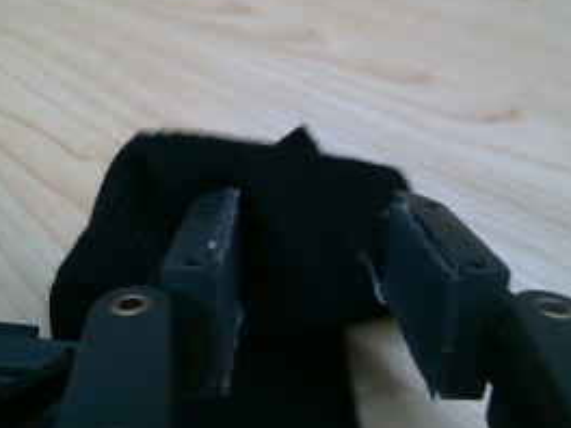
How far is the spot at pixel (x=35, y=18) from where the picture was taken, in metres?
Maybe 0.226 metres.
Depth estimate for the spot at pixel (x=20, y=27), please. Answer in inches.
About 8.8 inches from the camera.
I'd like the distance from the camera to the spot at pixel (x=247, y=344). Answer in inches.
Looks like 4.3 inches.
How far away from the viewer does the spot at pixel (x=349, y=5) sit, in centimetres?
About 19.6 centimetres from the camera.
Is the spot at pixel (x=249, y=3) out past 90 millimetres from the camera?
Yep.
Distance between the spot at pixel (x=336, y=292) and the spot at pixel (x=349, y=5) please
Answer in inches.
It comes to 5.5 inches.
